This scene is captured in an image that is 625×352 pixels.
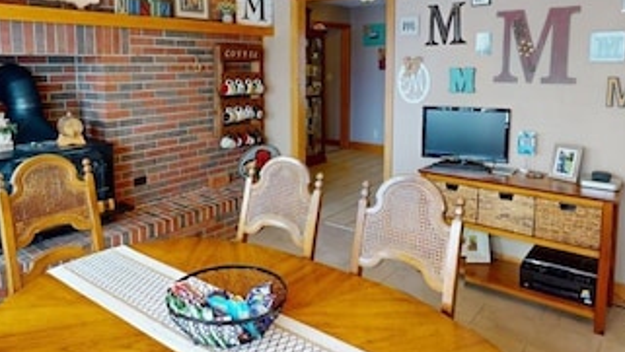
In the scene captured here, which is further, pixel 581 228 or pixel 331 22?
pixel 331 22

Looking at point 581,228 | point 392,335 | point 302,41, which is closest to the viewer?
point 392,335

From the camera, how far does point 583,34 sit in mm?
2704

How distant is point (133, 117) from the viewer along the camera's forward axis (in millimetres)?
3395

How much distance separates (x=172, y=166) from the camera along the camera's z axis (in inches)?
147

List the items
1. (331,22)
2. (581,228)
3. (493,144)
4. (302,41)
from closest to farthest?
(581,228) → (493,144) → (302,41) → (331,22)

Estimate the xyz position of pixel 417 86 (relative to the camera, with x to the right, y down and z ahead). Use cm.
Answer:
(76, -67, 340)

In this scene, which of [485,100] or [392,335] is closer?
[392,335]

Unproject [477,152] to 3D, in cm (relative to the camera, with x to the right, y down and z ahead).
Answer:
(108, -17, 312)

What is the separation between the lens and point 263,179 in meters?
2.07

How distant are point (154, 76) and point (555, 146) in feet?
9.20

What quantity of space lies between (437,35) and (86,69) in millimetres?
2496

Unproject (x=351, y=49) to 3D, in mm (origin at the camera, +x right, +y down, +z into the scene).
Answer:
(582, -1957, 6974)

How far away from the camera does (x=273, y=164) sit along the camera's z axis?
207 cm

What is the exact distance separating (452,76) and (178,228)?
7.18ft

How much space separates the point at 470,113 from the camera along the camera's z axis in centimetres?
310

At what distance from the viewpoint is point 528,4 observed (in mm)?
2828

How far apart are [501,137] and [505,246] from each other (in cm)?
75

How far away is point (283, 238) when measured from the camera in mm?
3940

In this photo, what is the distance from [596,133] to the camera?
110 inches

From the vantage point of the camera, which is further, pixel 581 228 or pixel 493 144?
pixel 493 144

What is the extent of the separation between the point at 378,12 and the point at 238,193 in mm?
3943

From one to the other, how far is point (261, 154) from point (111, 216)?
141cm
